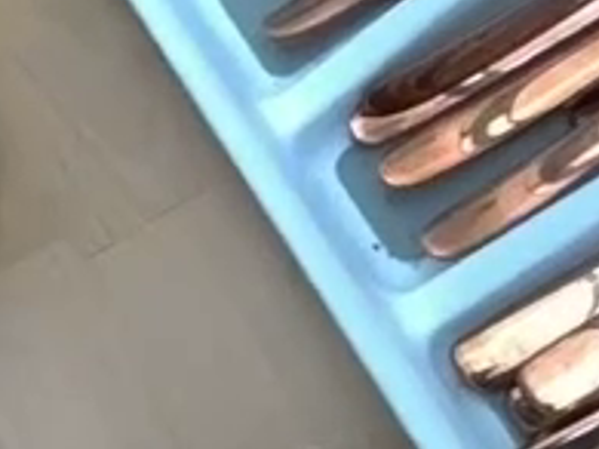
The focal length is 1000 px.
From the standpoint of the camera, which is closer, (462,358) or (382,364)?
(382,364)

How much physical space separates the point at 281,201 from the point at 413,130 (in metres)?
0.047

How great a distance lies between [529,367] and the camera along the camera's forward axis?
0.239 metres

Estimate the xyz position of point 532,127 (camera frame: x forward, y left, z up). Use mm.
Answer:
(251, -51, 21)

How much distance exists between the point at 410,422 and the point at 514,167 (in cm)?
7.4

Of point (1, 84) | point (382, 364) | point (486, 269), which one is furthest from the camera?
point (1, 84)

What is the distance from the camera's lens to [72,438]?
264 millimetres

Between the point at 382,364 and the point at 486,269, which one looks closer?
the point at 382,364

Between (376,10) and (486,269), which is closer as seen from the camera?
(486,269)

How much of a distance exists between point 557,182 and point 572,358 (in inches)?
1.54

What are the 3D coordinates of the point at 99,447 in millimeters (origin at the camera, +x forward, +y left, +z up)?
(262, 54, -60)

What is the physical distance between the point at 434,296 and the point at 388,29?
0.063 m

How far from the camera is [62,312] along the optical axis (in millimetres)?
271

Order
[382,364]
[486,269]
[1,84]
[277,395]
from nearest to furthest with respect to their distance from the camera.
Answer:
[382,364], [486,269], [277,395], [1,84]

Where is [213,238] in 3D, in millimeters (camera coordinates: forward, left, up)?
(270, 24, -4)

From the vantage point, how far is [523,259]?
0.776 feet

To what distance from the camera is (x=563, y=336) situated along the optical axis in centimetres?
23.9

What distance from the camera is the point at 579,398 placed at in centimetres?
23.6

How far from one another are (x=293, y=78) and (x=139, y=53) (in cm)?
4.8

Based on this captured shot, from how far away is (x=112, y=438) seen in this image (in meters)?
0.262

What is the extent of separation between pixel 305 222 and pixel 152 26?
0.059 meters

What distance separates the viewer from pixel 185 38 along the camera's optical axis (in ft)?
0.771

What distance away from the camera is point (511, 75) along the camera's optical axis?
25.1 cm
